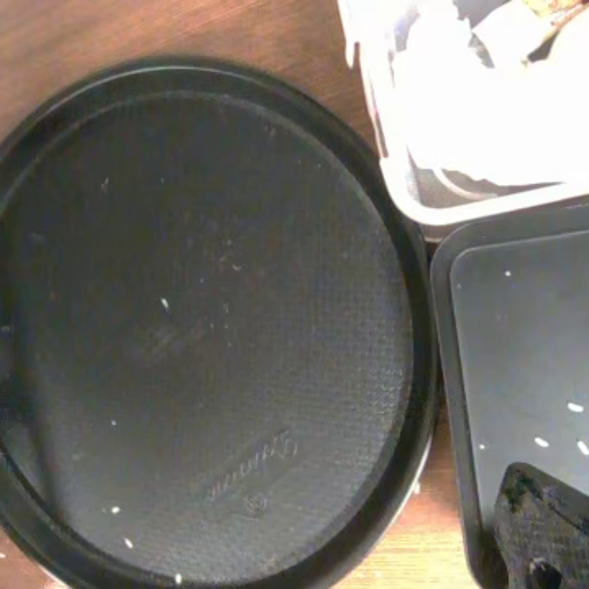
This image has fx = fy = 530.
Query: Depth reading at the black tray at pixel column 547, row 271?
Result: 273 mm
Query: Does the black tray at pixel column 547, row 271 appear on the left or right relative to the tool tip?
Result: right
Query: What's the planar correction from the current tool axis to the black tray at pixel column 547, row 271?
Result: 156 mm right, 32 mm down
